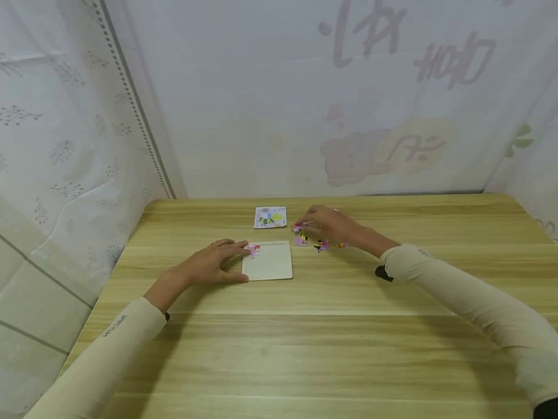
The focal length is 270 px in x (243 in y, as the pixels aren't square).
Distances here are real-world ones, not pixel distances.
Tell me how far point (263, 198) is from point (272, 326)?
0.377 metres

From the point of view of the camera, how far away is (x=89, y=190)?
529mm

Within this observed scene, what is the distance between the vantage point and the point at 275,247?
25.41 inches

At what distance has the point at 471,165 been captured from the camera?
69.6 cm

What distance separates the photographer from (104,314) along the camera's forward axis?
1.779 ft

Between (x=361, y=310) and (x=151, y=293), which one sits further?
(x=361, y=310)

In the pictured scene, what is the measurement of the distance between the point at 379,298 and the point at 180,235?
480 mm

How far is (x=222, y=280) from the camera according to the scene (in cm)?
55.1

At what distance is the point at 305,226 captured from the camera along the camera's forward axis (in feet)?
2.147

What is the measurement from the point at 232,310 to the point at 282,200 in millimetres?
350

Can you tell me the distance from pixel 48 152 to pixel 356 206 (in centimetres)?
66.6

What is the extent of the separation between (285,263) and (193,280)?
20.6 cm

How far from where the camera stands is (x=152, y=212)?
0.729m

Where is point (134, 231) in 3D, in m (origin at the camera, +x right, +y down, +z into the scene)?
(-0.371, 0.064, 0.683)

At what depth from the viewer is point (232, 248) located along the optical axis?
23.44 inches

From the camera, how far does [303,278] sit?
58.2 cm

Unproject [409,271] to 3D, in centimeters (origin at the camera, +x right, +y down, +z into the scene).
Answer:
(21.3, 11.2, 44.7)

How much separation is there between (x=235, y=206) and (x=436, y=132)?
1.735 ft

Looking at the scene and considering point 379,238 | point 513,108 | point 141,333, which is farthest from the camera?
point 513,108

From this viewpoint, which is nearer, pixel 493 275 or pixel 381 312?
pixel 381 312

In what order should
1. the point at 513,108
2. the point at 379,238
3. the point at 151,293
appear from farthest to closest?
the point at 513,108 > the point at 379,238 > the point at 151,293

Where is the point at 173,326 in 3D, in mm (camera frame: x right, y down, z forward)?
(-203, 249, 514)
